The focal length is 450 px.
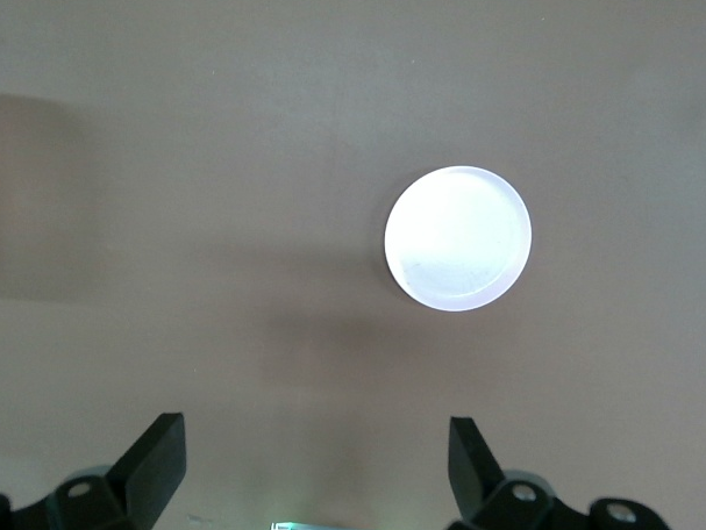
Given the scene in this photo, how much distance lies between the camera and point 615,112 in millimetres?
554

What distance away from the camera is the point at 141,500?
0.119 m

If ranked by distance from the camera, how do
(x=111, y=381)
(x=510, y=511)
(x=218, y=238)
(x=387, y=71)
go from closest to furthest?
(x=510, y=511)
(x=387, y=71)
(x=218, y=238)
(x=111, y=381)

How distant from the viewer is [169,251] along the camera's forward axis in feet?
1.918

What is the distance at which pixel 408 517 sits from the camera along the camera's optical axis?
26.63 inches

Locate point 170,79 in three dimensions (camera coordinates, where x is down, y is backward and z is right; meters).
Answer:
(-0.225, -0.539, -0.221)

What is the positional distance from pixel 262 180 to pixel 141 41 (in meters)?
0.215

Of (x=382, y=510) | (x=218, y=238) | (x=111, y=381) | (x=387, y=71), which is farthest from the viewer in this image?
(x=382, y=510)

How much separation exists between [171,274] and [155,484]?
50.1 centimetres

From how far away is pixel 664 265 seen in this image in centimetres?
59.7

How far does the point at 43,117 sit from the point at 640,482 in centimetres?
96.3

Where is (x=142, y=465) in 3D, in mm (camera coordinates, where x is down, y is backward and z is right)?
(52, -117, -55)

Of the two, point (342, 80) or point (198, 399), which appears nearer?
point (342, 80)

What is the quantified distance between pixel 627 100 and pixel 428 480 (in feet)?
1.903

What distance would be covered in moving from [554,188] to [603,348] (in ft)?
0.773

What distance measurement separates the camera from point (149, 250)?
584 millimetres

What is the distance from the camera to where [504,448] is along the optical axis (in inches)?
25.70

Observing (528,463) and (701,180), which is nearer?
(701,180)

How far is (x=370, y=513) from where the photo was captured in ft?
2.211

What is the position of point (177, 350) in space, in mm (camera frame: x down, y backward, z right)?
(117, -614, -241)

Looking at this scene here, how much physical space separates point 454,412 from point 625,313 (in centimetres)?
27.0

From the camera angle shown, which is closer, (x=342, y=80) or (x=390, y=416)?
(x=342, y=80)

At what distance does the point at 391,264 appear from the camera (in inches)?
22.64
